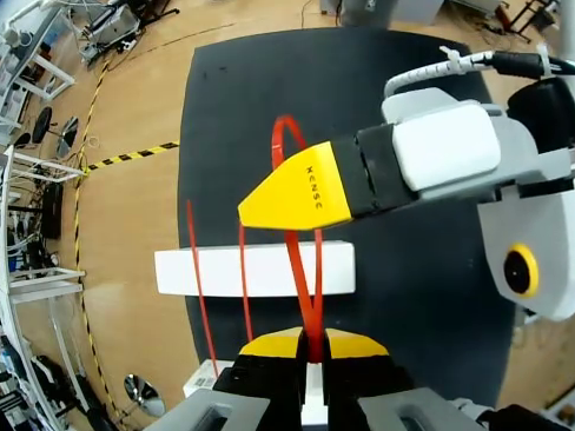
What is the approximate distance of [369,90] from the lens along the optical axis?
417 mm

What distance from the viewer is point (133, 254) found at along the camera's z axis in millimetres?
1289

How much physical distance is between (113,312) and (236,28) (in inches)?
81.08

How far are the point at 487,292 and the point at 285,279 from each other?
407 millimetres

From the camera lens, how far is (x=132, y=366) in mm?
1261

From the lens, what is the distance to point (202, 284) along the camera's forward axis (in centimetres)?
31.3

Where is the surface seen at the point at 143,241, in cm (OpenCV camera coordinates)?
(-85.1, 14.6, 128.4)

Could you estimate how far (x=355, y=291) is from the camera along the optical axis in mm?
396

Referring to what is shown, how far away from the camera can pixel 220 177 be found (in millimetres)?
435

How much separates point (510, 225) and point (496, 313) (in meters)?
0.467

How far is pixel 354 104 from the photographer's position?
1.371ft

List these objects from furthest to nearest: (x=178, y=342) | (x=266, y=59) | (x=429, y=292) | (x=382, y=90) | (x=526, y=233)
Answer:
(x=178, y=342) > (x=266, y=59) > (x=382, y=90) > (x=429, y=292) > (x=526, y=233)

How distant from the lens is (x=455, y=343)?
0.362 meters

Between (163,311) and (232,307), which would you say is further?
(163,311)

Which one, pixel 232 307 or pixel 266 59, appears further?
pixel 266 59

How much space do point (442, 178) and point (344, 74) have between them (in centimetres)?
45.7

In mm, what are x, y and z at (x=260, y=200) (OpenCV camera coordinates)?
(-10, -6, 95)
